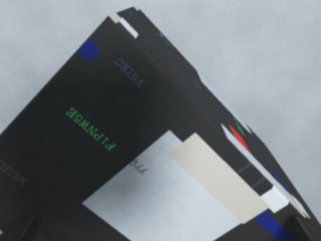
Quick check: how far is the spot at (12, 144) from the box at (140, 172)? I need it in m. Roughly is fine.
0.04

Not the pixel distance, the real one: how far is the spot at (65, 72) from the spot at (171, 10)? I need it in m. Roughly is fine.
0.08

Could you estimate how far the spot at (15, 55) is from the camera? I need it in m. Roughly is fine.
0.14

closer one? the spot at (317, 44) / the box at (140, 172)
box at (140, 172)

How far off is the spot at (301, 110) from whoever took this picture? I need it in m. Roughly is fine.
0.15

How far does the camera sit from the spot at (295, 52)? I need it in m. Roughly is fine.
0.14

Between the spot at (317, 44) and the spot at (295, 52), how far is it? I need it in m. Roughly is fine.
0.01

